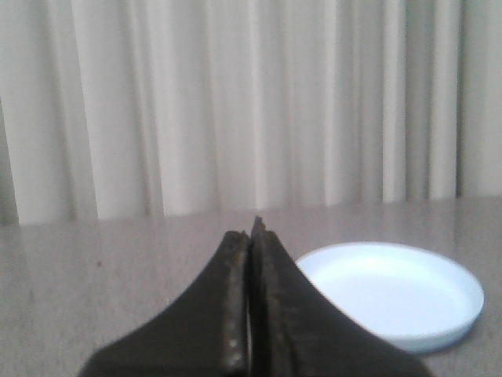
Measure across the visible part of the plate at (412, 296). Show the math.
Real size: about 17.9 cm
Edges: (323, 247), (469, 328)
Apparent size = sqrt((469 - 323)^2 + (328 - 247)^2) = 167 px
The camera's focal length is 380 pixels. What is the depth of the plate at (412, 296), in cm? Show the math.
Depth = focal length * real size / apparent size = 380 * 17.9 / 167 = 40.7 cm
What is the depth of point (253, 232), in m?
0.130
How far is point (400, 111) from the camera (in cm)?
70.2
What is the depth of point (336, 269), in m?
0.455
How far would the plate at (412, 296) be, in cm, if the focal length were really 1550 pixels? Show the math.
Depth = focal length * real size / apparent size = 1550 * 17.9 / 167 = 166.1 cm
